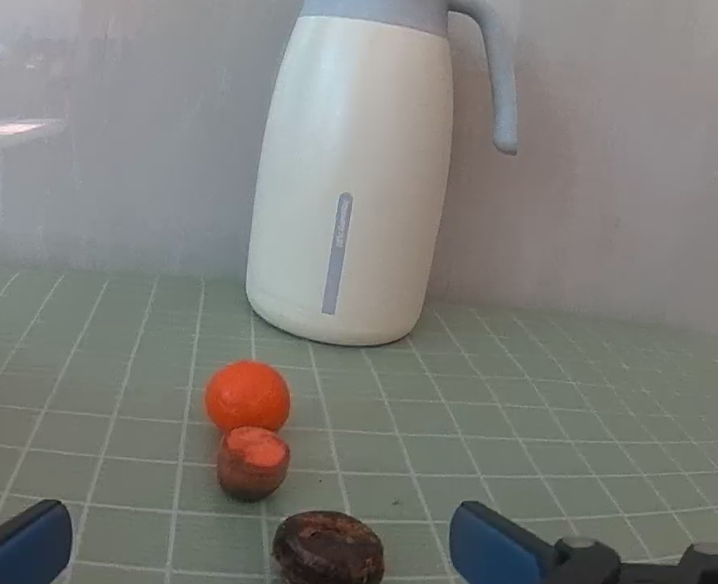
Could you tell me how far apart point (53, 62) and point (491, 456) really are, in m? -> approx. 0.426m
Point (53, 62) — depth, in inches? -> approx. 16.3in
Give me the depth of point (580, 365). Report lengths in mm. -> approx. 436mm
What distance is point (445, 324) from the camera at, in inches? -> approx. 18.2in
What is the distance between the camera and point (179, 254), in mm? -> approx. 484mm
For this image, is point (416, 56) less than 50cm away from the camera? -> yes
